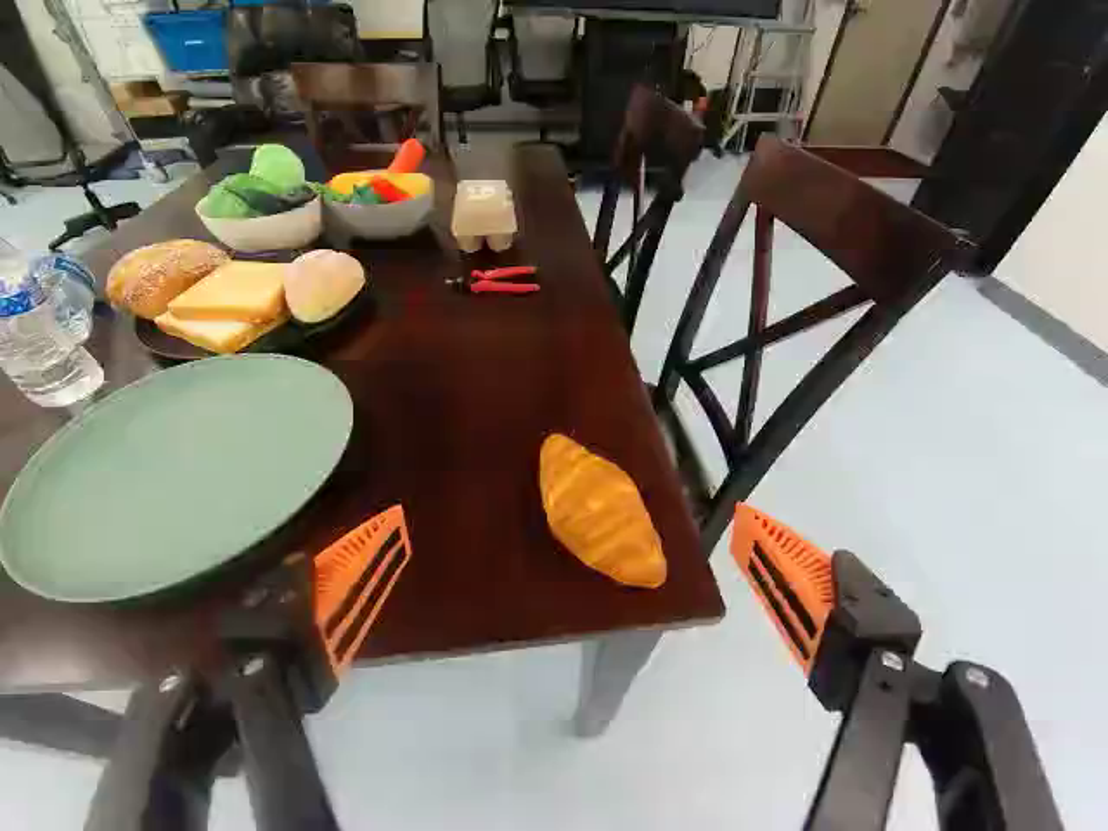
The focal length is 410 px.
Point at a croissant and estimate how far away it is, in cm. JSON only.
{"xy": [598, 518], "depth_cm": 27.6}
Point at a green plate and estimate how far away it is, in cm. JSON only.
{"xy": [194, 459], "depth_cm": 34.0}
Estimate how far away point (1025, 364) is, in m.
1.724
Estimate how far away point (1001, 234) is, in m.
2.072
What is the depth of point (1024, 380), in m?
1.639
